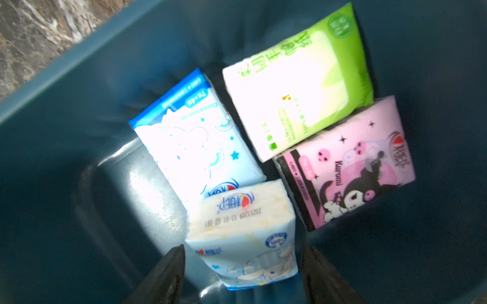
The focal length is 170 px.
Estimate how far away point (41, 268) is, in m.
0.10
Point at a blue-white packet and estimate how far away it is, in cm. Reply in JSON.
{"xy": [242, 231], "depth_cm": 8.0}
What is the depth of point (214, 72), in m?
0.11
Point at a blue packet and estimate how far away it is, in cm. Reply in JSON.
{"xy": [194, 142], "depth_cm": 10.0}
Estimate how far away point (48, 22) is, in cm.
11.8
